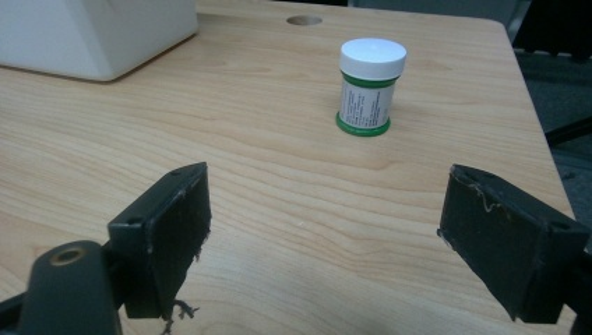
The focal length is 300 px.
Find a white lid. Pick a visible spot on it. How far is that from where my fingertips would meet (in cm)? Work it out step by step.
Where the fingertips would meet: pixel (319, 190), depth ≈ 11.2 cm
White lid: pixel (373, 56), depth ≈ 18.2 cm
Forward = object depth − fingertip depth = 18.2 − 11.2 = 7.0 cm
Right of the fingertips ≈ 3.8 cm
Down from the fingertips ≈ -7.6 cm
Distance = √(forward² + right² + down²) = √(7.0² + 3.8² + (-7.6)²) = 11.0 cm
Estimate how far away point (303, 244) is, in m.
0.146
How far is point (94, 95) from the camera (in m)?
0.260
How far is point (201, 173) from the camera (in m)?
0.090
